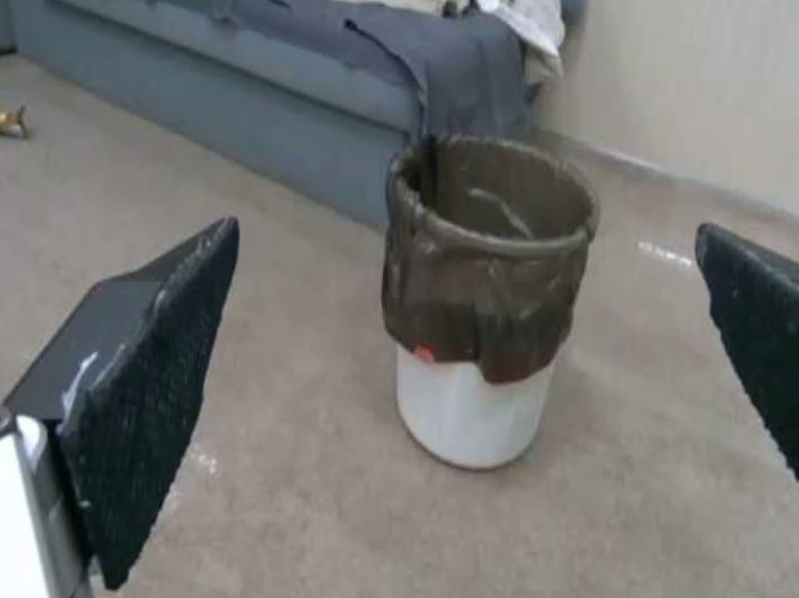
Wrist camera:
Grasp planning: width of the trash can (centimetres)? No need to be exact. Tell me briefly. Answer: About 21 cm across.
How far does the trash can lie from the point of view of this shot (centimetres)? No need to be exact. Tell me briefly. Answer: Roughly 58 cm.
